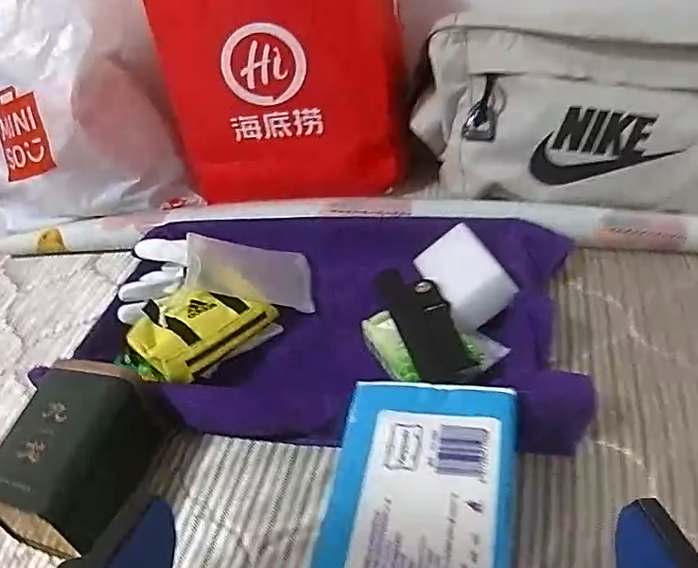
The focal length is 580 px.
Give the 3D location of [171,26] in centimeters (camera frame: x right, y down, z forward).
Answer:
(-17.8, -25.6, 52.0)

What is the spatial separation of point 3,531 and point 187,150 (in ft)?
1.400

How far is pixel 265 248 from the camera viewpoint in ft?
1.736

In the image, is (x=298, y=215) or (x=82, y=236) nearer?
(x=298, y=215)

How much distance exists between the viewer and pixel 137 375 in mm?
364

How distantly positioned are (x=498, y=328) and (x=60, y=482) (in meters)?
0.308

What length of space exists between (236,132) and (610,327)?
1.328 feet

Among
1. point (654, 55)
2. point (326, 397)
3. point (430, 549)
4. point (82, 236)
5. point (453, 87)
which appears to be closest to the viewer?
point (430, 549)

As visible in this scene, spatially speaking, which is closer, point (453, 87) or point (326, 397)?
point (326, 397)

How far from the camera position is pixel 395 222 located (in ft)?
1.634

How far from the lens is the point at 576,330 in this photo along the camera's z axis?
1.364ft

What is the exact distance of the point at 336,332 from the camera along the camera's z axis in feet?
1.443

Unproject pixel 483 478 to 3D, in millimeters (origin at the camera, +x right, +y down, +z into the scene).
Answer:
(63, 92, 260)

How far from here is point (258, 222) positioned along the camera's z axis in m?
0.531

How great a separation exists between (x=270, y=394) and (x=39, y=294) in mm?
362

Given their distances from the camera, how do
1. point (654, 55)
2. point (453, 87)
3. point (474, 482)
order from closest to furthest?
1. point (474, 482)
2. point (654, 55)
3. point (453, 87)

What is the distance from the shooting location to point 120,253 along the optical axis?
60.4 centimetres

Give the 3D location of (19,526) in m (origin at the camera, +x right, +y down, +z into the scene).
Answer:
(-0.211, 0.145, 0.300)

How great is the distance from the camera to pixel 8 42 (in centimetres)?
50.7

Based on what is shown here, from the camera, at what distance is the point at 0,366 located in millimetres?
484

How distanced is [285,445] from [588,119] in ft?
1.202

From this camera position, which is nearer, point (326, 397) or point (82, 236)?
point (326, 397)

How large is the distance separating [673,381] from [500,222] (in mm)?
193
